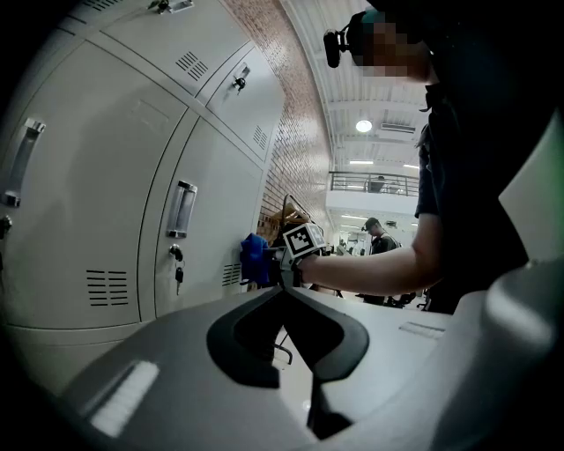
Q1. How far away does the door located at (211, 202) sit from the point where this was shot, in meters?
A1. 0.278 meters.

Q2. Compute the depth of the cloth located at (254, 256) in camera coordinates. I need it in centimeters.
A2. 32.9 centimeters.

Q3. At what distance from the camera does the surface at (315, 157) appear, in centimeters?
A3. 269.9 centimeters.

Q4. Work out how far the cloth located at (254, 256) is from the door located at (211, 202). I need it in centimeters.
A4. 16.7 centimeters.

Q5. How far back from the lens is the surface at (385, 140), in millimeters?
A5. 3386 millimeters.

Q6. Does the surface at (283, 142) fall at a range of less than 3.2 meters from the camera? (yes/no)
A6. Yes.

